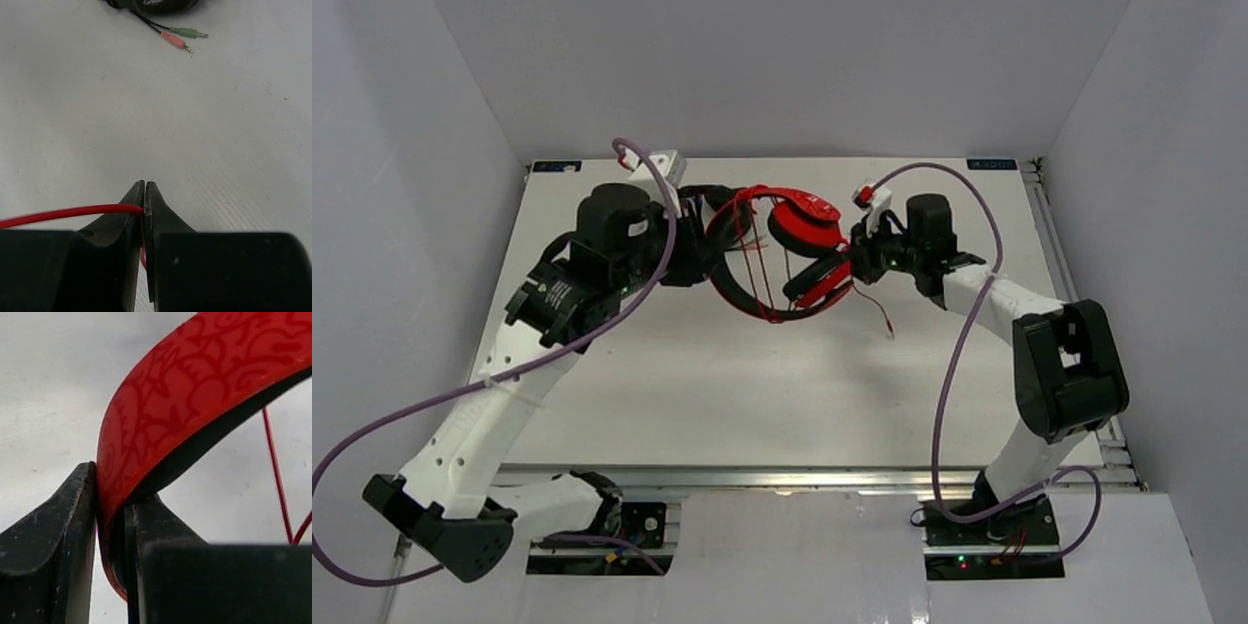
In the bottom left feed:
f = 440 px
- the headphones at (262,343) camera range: 85 millimeters
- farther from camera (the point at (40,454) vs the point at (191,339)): The point at (40,454)
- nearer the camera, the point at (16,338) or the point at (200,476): The point at (16,338)
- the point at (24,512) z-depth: 443 millimeters
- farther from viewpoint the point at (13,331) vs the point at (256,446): The point at (256,446)
